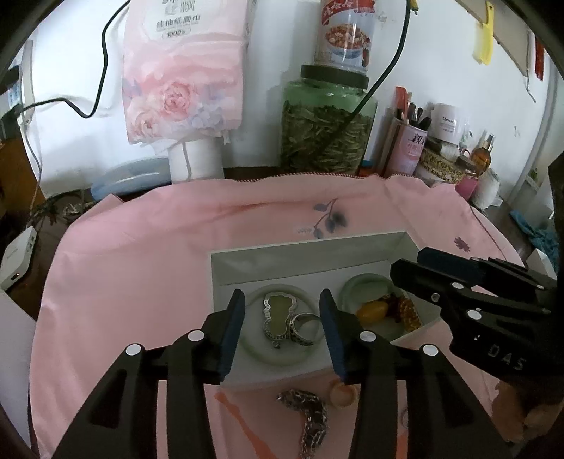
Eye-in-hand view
As seen in the photo, which lies farther from the camera: the surface at (x=465, y=192) or the surface at (x=430, y=111)?
(1) the surface at (x=465, y=192) (2) the surface at (x=430, y=111)
(1) the surface at (x=465, y=192)
In this image, is the surface at (x=189, y=92) over 9 cm away from the camera?
(1) No (2) Yes
(2) Yes
Find the distance between the surface at (x=252, y=109) and the camera.
(1) 27.0 cm (2) 38.8 cm
(1) 27.0 cm
What's the depth to the surface at (x=122, y=167)?
(1) 44.8 cm (2) 27.5 cm
(2) 27.5 cm
Need to know the nearer one: the surface at (x=318, y=411) or the surface at (x=390, y=357).
(1) the surface at (x=318, y=411) (2) the surface at (x=390, y=357)
(2) the surface at (x=390, y=357)
